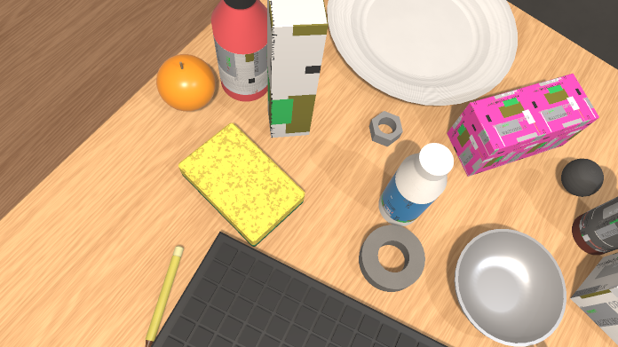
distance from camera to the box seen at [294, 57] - 408 mm
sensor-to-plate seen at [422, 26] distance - 614 mm
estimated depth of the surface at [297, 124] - 523 mm
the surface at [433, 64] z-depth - 594 mm
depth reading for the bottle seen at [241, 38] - 458 mm
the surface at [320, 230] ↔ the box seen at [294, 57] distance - 187 mm
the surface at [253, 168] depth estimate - 504 mm
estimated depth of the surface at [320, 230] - 511 mm
